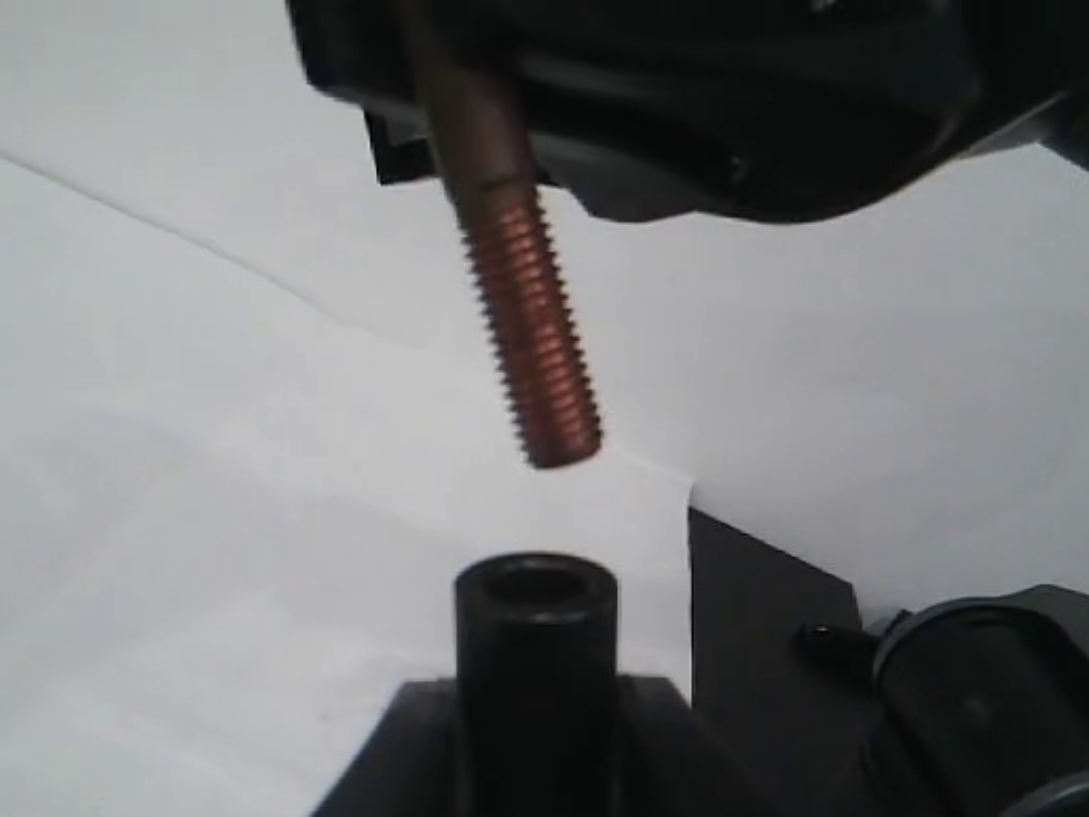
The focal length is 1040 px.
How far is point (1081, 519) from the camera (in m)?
0.67
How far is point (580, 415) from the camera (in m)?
0.11
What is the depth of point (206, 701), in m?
0.40
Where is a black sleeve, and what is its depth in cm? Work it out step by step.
Pixel: (540, 633)
Edge pixels: (462, 724), (614, 724)
Size in the image = 614 − 462 = 152 px
True size ≈ 1.6 cm
Depth = focal length × true size ÷ size in the image = 1040 × 1.6 ÷ 152 = 10.9 cm
